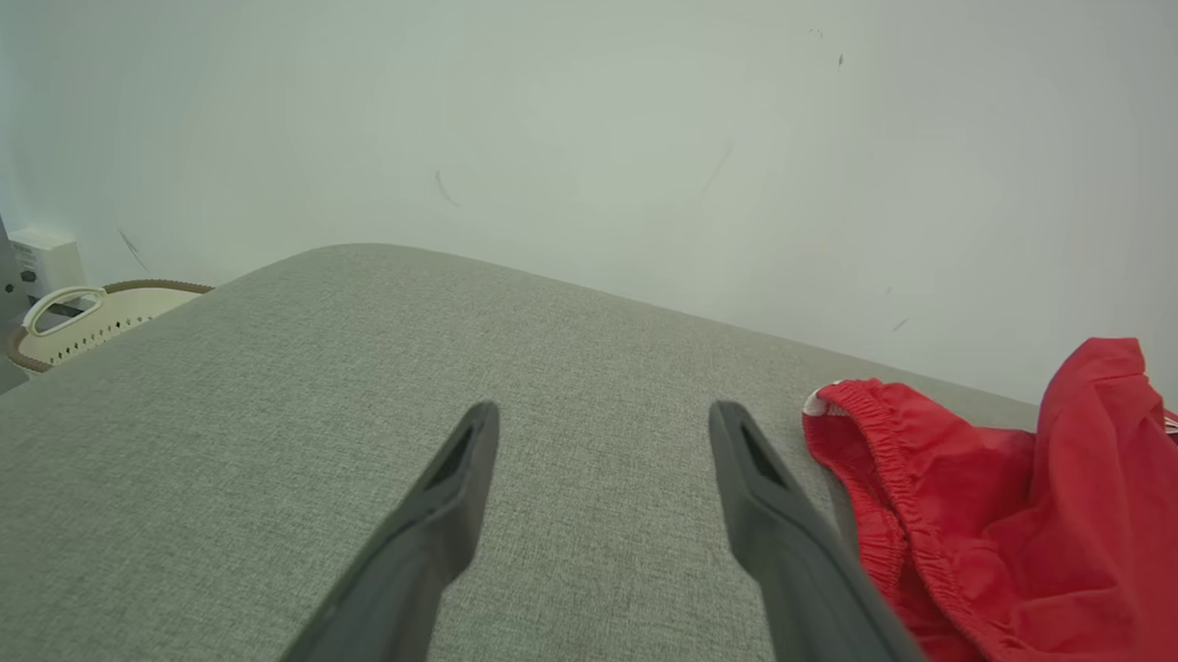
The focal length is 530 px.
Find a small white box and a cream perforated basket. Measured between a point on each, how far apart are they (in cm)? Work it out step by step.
Small white box: at (49, 259), depth ≈ 67.6 cm
Cream perforated basket: at (136, 301), depth ≈ 68.7 cm
Gap across the image ≈ 13.2 cm
Depth gap = 68.7 - 67.6 = 1.1 cm
Distance = sqrt(gap across the image^2 + depth gap^2) = sqrt(13.2^2 + 1.1^2) = 13.2 cm
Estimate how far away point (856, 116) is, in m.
0.512
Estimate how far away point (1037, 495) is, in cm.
24.1
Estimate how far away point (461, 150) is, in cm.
58.1
